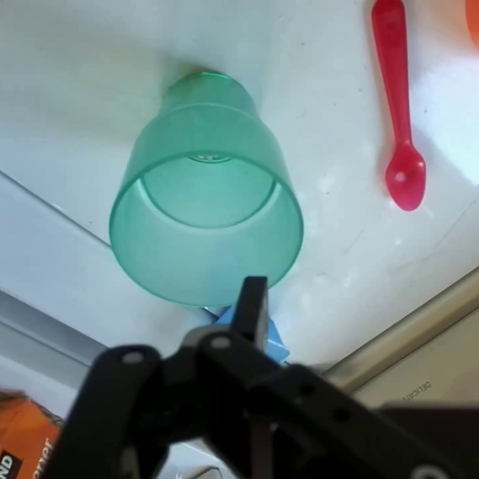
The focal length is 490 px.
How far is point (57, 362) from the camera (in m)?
0.448
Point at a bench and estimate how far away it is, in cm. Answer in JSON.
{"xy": [328, 40], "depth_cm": 31.7}
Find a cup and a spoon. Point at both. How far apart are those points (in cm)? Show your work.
Cup: pixel (208, 192), depth ≈ 29.6 cm
Spoon: pixel (396, 87), depth ≈ 33.3 cm
Difference across the image ≈ 14.3 cm
Depth difference = 33.3 − 29.6 = 3.7 cm
Distance = √(difference across the image² + depth difference²) = √(14.3² + 3.7²) = 14.8 cm
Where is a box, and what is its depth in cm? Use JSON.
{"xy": [9, 428], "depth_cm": 42.6}
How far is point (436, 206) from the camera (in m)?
0.413
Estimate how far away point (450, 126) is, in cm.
37.0
